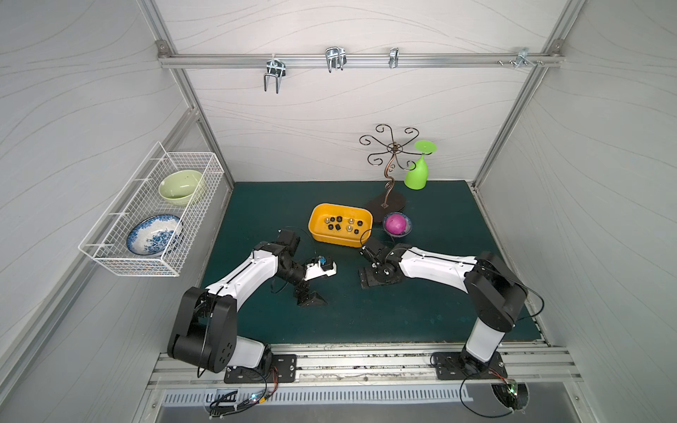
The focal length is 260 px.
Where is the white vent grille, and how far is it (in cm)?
(439, 393), 71.5 cm
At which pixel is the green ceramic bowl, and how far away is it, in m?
(177, 189), 0.727 m
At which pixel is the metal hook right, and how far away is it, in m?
(522, 59), 0.784 m
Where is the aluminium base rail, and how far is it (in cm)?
(319, 366), 76.4 cm
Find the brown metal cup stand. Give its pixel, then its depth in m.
(395, 149), 0.904 m
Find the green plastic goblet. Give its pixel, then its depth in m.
(415, 178), 0.957 m
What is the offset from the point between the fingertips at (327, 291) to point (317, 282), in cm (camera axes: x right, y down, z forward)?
-2.3, -5.2, -8.1
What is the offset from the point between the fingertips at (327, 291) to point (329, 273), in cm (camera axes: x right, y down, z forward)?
1.1, -7.8, -7.7
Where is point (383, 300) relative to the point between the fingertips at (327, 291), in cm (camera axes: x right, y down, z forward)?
18.4, 5.8, 8.4
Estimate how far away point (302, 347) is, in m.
0.810
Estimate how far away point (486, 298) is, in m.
0.468
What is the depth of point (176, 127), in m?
0.851
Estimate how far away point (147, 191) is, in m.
0.694
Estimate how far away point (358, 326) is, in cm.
82.6
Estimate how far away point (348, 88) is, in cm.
90.1
